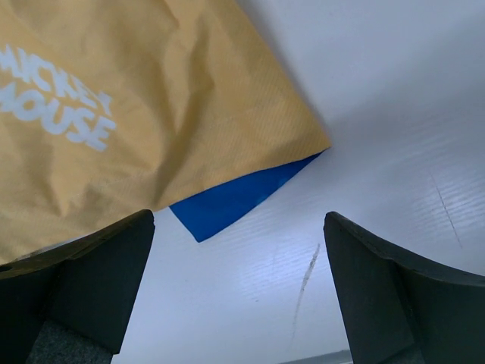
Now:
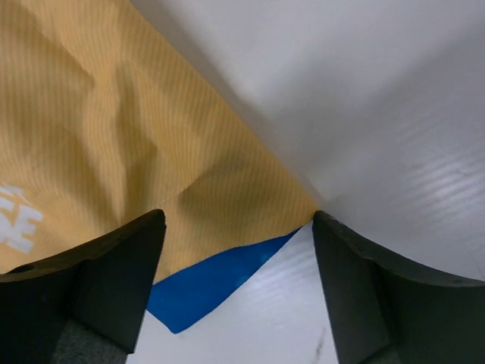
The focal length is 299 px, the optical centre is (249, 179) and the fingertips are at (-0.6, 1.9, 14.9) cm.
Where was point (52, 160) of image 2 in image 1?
[140, 78]
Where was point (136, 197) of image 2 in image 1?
[192, 118]
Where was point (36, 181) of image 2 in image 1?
[126, 91]
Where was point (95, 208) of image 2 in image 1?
[162, 120]
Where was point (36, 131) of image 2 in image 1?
[133, 54]
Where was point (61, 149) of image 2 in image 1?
[147, 71]
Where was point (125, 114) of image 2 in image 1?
[198, 51]
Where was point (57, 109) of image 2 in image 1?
[150, 41]
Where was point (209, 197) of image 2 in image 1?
[247, 126]
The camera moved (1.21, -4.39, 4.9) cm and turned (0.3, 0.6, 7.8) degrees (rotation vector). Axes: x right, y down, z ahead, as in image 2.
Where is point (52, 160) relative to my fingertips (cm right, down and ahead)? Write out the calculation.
Same point in image 1: (140, 78)
Lens distortion: small
With the camera's turn undone = (140, 78) rotated by (-0.3, -0.6, -7.8) degrees = (124, 95)
Parallax in x = 124 - 52 = 72 px
Pixels from centre = 124 - 249 = -125 px
Depth = (focal length * move right - pixels from centre * move ahead) / parallax = (299 * 1.21 - (-125) * 4.9) / 72 = (361.79 - (-612.5)) / 72 = 974.29 / 72 = 13.5 cm
Right of the camera = (x - centre x) * depth / focal length = (52 - 249) * 13.5 / 299 = -8.9 cm
Down from the camera = (y - centre y) * depth / focal length = (160 - 179) * 13.5 / 299 = -0.9 cm
Offset = (right, down, depth) - fingertips = (-8.9, -0.9, 13.5) - (-0.6, 1.9, 14.9) = (-8.3, -2.8, -1.4) cm
Would the fingertips close on that exact spot? no
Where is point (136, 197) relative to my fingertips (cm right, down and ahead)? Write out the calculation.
Same point in image 1: (192, 118)
Lens distortion: small
With the camera's turn undone = (192, 118) rotated by (-0.3, -0.6, -7.8) degrees = (181, 128)
Parallax in y = 128 - 197 = -69 px
Pixels from centre = 128 - 179 = -51 px
Depth = (focal length * move down - pixels from centre * move ahead) / parallax = (299 * (-4.39) - (-51) * 4.9) / (-69) = (-1312.61 - (-249.9)) / (-69) = -1062.71 / (-69) = 15.4 cm
Right of the camera = (x - centre x) * depth / focal length = (136 - 249) * 15.4 / 299 = -5.8 cm
Down from the camera = (y - centre y) * depth / focal length = (197 - 179) * 15.4 / 299 = 0.9 cm
Offset = (right, down, depth) - fingertips = (-5.8, 0.9, 15.4) - (-0.6, 1.9, 14.9) = (-5.2, -1.0, 0.5) cm
Would the fingertips close on that exact spot? no
